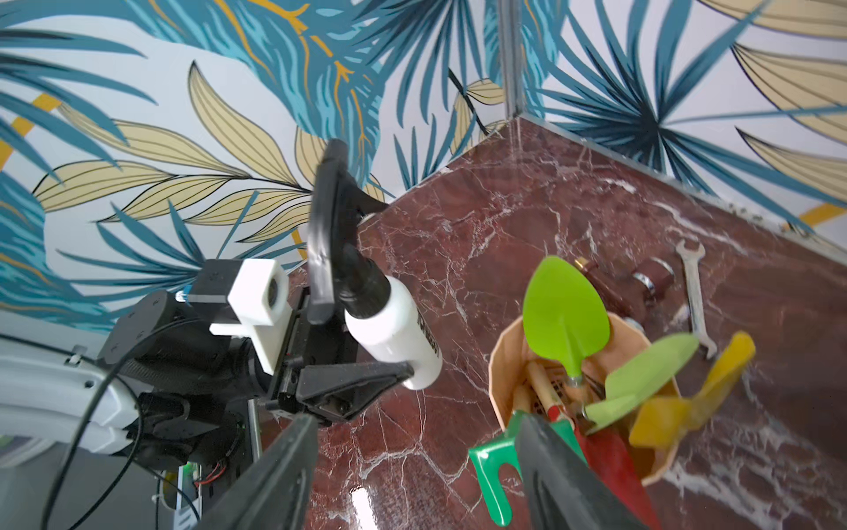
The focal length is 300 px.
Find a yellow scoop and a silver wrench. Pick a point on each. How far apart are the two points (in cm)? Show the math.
Yellow scoop: pixel (668, 416), depth ≈ 15.7 cm
Silver wrench: pixel (689, 256), depth ≈ 38.0 cm
Gap across the image ≈ 23.1 cm
Depth gap = 38.0 - 15.7 = 22.3 cm
Straight-line distance = √(gap across the image² + depth gap²) = √(23.1² + 22.3²) = 32.1 cm
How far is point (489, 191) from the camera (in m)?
0.568
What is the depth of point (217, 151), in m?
0.496
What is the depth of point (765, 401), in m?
0.289
